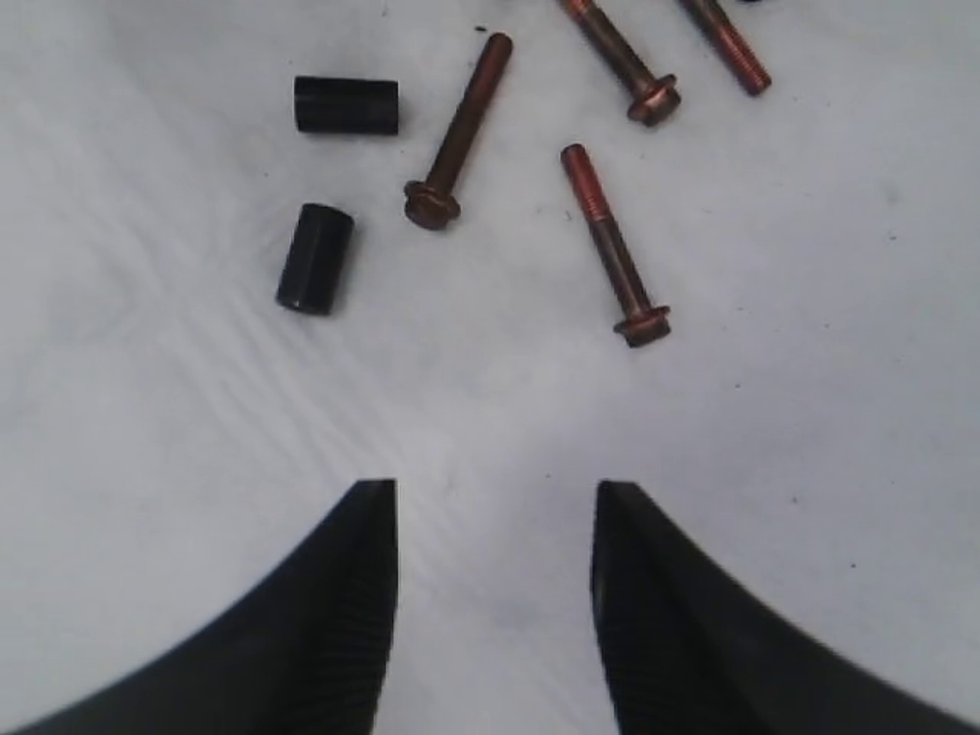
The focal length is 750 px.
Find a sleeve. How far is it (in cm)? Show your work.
Location: (316, 259)
Opposite edges: (301, 311), (331, 207)
Size in pixels = √((331 − 301)² + (311 − 207)²) = 108 px
Physical size ≈ 3.5 cm
Depth = focal length × physical size / size in pixels = 750 × 3.5 / 108 = 24.3 cm
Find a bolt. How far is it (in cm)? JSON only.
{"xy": [616, 244], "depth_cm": 26.1}
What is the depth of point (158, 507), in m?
0.24
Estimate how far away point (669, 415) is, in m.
0.26
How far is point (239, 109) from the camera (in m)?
0.26
